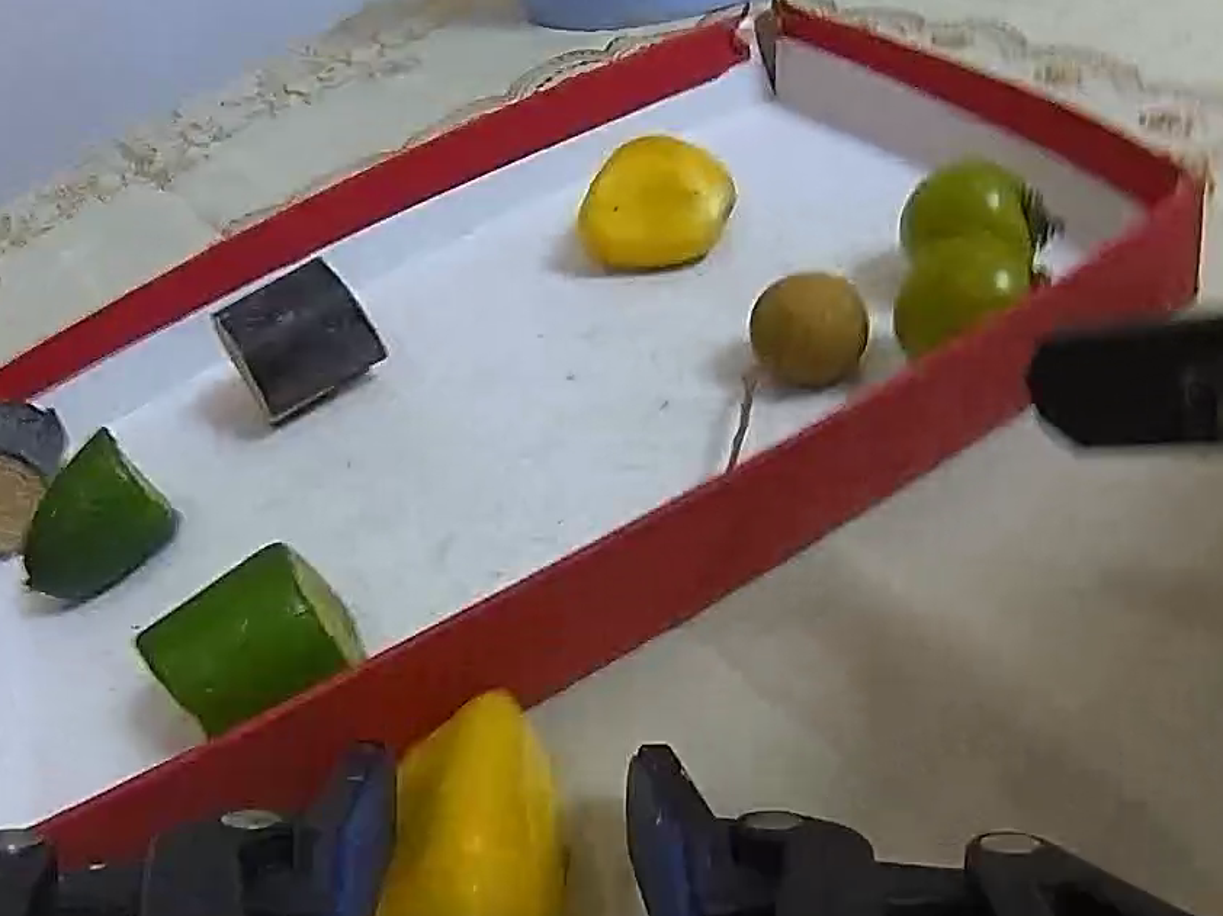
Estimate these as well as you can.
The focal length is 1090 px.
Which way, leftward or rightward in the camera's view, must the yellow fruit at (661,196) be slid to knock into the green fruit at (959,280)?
rightward
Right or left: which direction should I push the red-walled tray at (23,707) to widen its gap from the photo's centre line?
left
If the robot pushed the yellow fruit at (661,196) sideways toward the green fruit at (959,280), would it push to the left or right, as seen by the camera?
right
